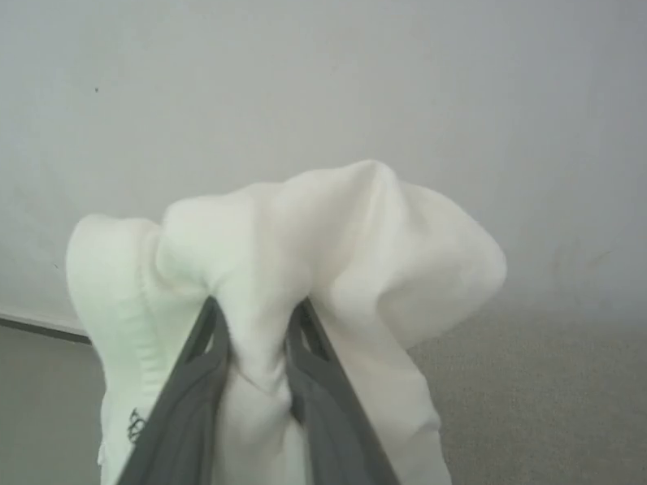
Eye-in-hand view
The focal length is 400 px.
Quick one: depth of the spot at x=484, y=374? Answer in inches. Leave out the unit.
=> 13.4
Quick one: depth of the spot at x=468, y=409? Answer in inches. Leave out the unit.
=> 12.3
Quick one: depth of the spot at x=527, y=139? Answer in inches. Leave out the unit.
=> 14.9
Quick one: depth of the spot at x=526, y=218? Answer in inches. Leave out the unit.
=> 16.8
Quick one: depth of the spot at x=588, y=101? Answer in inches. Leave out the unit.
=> 13.7
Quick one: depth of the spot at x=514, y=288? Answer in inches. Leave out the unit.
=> 19.0
